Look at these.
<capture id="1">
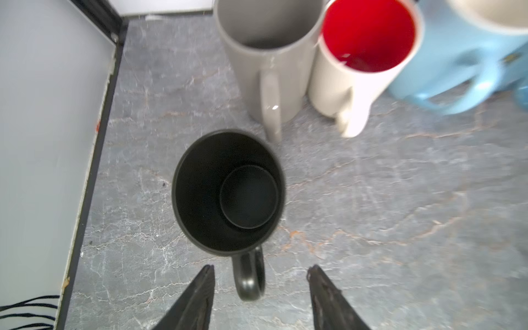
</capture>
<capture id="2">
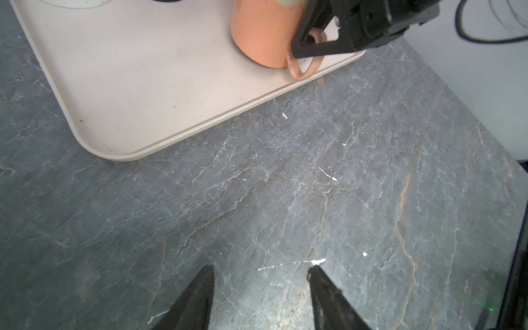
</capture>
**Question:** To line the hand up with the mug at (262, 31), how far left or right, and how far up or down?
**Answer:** right by 0.1 inches and up by 4.7 inches

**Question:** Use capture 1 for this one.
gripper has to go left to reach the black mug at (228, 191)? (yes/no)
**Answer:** yes

